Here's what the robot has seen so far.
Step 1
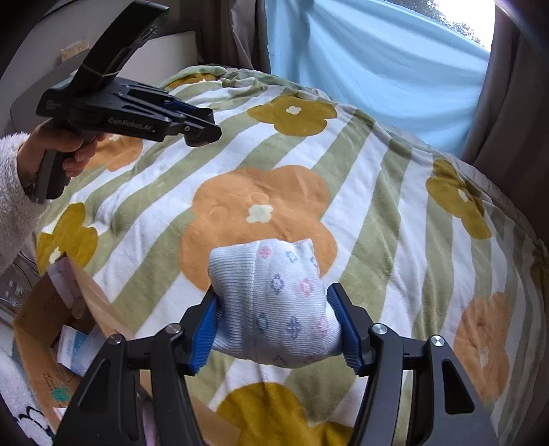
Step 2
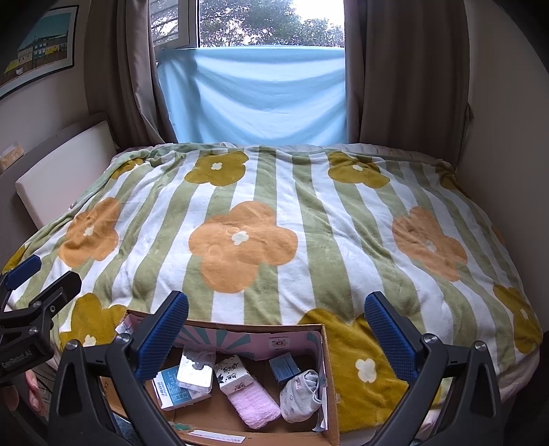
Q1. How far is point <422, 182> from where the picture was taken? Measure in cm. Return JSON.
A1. {"estimate_cm": 72.0}

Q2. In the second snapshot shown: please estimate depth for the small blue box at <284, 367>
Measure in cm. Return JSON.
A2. {"estimate_cm": 25.7}

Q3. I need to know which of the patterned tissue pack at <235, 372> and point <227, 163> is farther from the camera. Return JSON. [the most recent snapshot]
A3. {"estimate": "point <227, 163>"}

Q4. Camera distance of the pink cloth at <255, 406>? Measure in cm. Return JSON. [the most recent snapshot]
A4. {"estimate_cm": 21.4}

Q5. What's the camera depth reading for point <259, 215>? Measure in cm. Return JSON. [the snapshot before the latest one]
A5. {"estimate_cm": 34.0}

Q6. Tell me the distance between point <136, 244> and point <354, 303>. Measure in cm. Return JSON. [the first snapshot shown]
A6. {"estimate_cm": 34.4}

